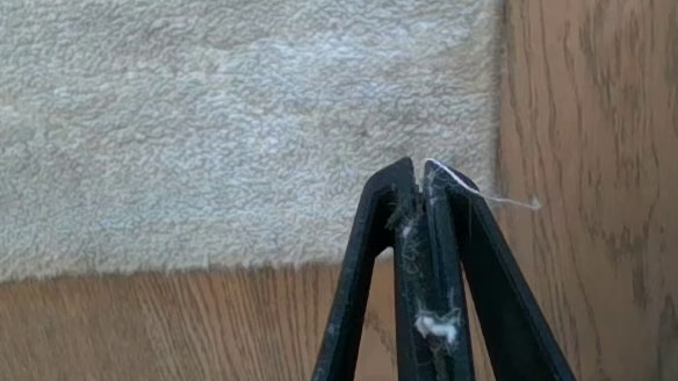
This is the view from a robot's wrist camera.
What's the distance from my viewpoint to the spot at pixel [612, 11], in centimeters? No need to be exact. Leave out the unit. 41
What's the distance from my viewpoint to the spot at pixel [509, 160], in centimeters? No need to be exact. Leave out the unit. 45
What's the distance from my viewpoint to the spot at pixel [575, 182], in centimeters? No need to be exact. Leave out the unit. 45
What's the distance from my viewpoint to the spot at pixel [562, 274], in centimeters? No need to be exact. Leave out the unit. 47
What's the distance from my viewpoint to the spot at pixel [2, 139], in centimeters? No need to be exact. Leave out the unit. 45
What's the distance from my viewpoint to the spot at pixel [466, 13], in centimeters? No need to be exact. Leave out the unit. 40
